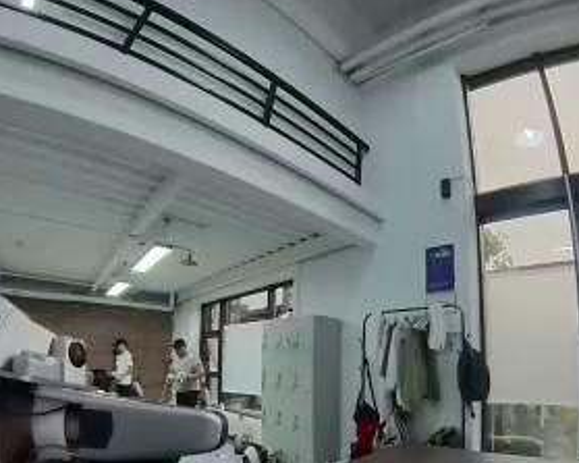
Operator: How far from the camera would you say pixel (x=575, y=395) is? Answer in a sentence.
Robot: Pixel (x=575, y=395) is at a depth of 5.0 ft.
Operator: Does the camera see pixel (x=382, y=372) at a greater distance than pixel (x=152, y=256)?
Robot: Nope
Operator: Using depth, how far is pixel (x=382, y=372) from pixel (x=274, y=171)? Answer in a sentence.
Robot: The Euclidean distance from pixel (x=382, y=372) to pixel (x=274, y=171) measures 5.9 ft.
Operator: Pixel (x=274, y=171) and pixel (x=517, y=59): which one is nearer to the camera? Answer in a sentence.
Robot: When pixel (x=274, y=171) and pixel (x=517, y=59) are compared by distance to the camera, the closer is pixel (x=274, y=171).
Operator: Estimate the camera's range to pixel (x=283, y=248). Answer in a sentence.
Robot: The range from the camera to pixel (x=283, y=248) is 14.4 ft.
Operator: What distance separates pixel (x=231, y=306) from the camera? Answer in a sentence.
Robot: The range from the camera to pixel (x=231, y=306) is 18.6 ft.
